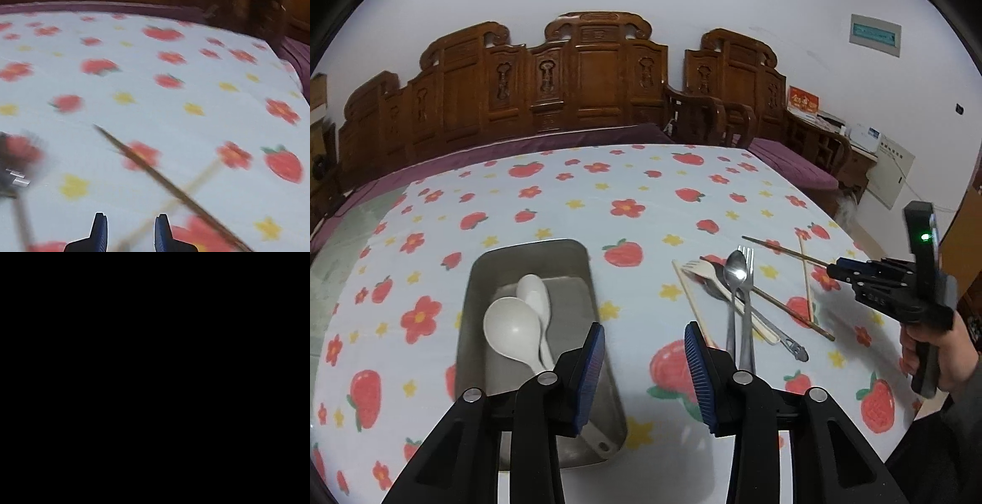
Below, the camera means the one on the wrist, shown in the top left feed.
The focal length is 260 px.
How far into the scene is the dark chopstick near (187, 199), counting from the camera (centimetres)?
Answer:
20.1 cm
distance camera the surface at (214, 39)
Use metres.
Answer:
0.504 m
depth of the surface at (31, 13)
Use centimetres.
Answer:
56.6 cm
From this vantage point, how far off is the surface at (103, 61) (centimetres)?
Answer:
36.6 cm
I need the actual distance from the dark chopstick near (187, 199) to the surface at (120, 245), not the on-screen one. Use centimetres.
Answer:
6.7 cm
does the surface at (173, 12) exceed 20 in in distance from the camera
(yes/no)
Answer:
yes
